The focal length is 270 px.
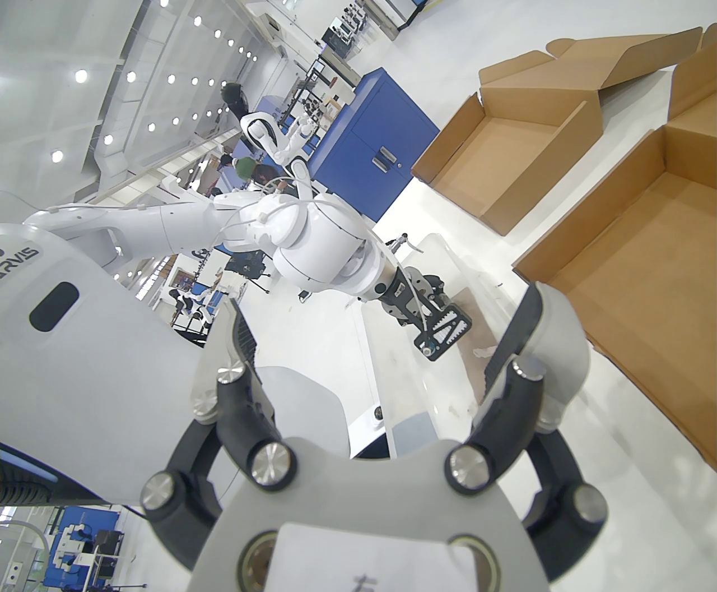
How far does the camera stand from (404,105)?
1324mm

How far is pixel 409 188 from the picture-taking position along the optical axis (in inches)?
29.52

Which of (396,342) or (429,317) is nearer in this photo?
(429,317)

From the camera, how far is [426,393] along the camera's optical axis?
1.400 ft

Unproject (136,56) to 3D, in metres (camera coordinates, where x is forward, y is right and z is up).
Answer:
(4.047, -3.987, 3.834)

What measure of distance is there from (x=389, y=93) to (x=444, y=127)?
2.760 feet

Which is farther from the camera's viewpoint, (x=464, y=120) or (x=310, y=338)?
(x=310, y=338)

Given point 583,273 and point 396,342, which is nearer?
point 583,273

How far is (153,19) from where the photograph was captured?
153.59 inches

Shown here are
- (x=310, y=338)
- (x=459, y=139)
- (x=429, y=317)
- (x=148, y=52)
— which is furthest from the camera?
(x=148, y=52)

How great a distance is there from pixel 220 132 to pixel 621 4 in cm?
727.5

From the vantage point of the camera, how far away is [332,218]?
278 mm

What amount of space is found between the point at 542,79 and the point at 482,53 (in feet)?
8.894

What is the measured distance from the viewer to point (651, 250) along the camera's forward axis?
0.930ft

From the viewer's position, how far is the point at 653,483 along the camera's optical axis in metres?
0.211

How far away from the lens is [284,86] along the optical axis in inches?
226.78

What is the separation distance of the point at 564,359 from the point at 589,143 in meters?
0.469

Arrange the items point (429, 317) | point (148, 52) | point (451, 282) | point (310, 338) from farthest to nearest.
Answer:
point (148, 52), point (310, 338), point (451, 282), point (429, 317)

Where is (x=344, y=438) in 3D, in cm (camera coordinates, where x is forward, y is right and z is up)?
(47.6, -4.5, -28.1)

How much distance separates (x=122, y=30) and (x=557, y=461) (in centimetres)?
651.4

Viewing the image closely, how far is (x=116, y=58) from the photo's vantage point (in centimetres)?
374.3

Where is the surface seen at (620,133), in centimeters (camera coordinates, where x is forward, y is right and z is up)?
(36.5, 35.6, 21.3)
